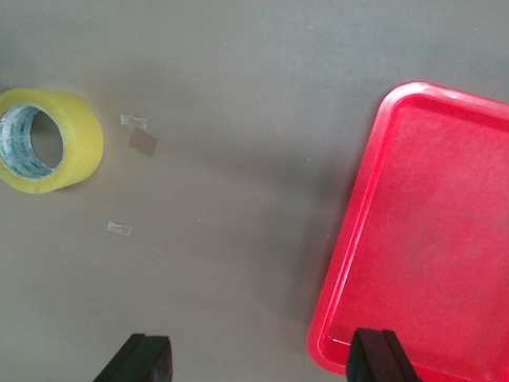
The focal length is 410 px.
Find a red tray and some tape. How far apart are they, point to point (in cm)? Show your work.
Red tray: pixel (481, 230), depth ≈ 43.8 cm
Tape: pixel (14, 159), depth ≈ 44.8 cm
Offset across the image ≈ 51.9 cm
Depth offset = 44.8 - 43.8 = 1.0 cm
Straight-line distance = √(offset across the image² + depth offset²) = √(51.9² + 1.0²) = 51.9 cm
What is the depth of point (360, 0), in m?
0.396
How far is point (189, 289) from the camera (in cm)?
50.2
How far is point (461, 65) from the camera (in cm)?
40.0
